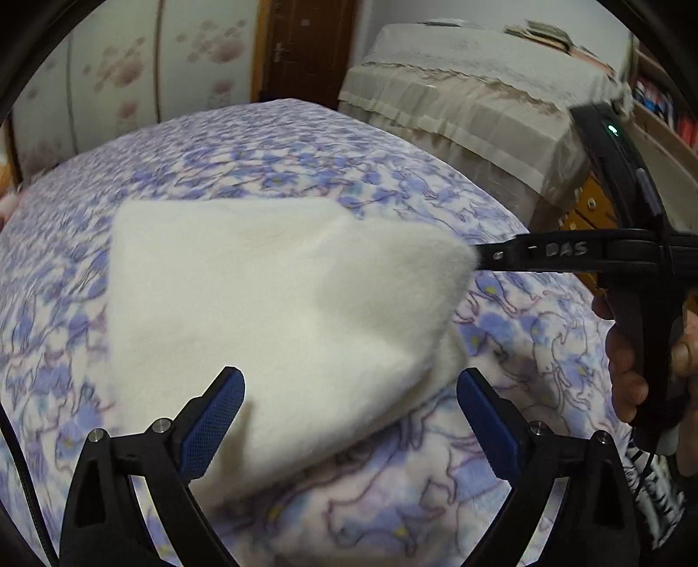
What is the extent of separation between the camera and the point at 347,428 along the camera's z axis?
0.15 metres

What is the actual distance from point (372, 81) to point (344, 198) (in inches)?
55.02

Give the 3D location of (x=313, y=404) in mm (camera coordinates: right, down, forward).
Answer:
(-20, 63, 147)

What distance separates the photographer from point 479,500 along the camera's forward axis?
0.15 metres

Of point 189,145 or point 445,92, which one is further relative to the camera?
point 445,92

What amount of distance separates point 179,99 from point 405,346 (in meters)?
2.09

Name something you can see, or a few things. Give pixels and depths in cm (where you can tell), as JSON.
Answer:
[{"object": "cloth-covered bed", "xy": [480, 100], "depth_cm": 80.0}, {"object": "cream fluffy garment", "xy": [271, 305], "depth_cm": 18.9}, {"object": "flowered bedspread", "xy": [436, 502], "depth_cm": 15.3}, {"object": "brown door", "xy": [306, 48]}]

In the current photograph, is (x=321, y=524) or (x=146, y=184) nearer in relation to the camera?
(x=321, y=524)

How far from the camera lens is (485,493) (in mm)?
154

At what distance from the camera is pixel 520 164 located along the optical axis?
0.77 m

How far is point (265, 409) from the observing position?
0.14 metres

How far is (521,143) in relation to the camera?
73.2cm

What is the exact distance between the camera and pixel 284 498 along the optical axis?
14.8 centimetres

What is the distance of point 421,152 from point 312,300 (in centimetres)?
60.0

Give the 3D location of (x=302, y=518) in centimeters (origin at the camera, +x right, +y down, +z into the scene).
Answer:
(-3.1, 15.5, 13.9)

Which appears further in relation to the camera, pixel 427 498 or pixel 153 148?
pixel 153 148

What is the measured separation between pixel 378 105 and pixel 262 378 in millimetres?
1564

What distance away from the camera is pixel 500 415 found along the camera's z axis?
0.08 meters
